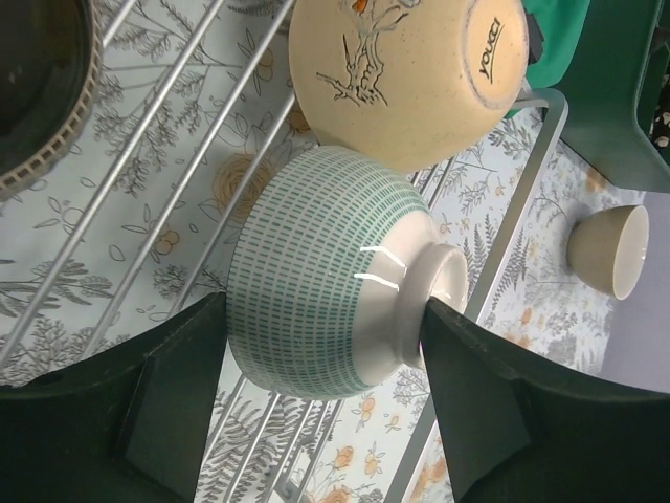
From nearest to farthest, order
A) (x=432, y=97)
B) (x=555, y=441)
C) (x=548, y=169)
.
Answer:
(x=555, y=441), (x=432, y=97), (x=548, y=169)

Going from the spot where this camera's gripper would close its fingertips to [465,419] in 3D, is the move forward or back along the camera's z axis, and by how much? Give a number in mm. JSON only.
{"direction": "back", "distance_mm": 48}

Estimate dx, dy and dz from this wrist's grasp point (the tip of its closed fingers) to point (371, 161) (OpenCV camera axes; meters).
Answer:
(0.019, -0.054, 0.011)

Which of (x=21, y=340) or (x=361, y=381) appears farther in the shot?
(x=21, y=340)

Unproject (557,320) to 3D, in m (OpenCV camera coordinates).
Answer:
(0.304, 0.085, 0.537)

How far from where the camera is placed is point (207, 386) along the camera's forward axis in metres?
0.123

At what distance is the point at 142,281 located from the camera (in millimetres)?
200

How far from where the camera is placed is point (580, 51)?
1.268ft

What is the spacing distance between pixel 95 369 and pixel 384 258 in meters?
0.089

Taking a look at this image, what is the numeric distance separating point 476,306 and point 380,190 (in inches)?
4.23

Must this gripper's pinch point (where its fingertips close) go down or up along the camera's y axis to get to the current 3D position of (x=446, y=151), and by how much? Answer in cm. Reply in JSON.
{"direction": "up", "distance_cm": 6.4}

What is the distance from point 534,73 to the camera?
294mm

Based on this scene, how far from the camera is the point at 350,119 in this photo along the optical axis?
0.172m

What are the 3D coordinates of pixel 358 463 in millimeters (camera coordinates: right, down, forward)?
(26, 168, 329)

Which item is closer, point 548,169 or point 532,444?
point 532,444

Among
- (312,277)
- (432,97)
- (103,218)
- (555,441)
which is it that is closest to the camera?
(555,441)

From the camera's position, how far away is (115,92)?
0.179m

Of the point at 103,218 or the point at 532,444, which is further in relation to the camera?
the point at 103,218

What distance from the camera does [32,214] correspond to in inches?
6.61

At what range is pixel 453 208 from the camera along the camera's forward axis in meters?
0.349

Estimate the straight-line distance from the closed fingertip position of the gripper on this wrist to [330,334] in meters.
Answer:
0.017

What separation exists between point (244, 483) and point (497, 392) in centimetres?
23.1

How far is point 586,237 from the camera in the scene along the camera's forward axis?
488 millimetres

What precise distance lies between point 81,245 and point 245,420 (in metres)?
0.141

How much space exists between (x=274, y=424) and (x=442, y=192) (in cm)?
21.8

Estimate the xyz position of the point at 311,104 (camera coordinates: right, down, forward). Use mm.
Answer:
(-7, -65, 176)

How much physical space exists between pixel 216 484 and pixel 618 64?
1.505ft
